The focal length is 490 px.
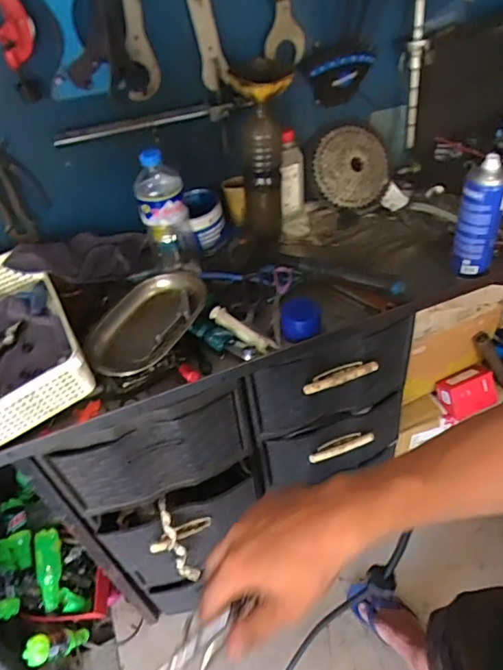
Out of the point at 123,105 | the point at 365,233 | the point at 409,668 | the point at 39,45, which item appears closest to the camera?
the point at 39,45

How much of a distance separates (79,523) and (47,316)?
378 mm

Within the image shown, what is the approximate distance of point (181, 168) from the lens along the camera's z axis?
1.001 meters

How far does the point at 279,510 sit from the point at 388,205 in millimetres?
839

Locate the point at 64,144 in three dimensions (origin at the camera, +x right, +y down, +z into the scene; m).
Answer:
(-0.317, -0.322, 0.821)

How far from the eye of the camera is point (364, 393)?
0.941 metres

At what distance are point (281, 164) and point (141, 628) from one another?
1.192m

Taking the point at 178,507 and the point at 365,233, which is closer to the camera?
the point at 178,507

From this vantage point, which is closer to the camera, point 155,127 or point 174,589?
point 155,127

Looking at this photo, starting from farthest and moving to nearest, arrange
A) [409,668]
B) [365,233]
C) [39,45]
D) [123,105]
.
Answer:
1. [409,668]
2. [365,233]
3. [123,105]
4. [39,45]

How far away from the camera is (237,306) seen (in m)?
0.819

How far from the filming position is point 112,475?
2.650ft

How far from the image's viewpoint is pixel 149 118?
2.880ft

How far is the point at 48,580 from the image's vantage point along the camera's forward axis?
1193mm

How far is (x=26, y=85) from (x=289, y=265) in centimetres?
51.0

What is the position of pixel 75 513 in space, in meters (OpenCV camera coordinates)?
(-0.310, 0.315, 0.857)

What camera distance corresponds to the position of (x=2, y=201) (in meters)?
0.848

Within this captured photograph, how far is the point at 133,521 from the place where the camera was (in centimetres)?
92.1

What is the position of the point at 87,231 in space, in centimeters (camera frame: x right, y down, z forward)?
(-31.6, -20.0, 93.5)

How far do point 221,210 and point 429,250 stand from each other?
0.407 meters

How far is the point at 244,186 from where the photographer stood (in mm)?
953

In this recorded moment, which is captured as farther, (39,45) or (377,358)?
(377,358)

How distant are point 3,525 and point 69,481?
613mm
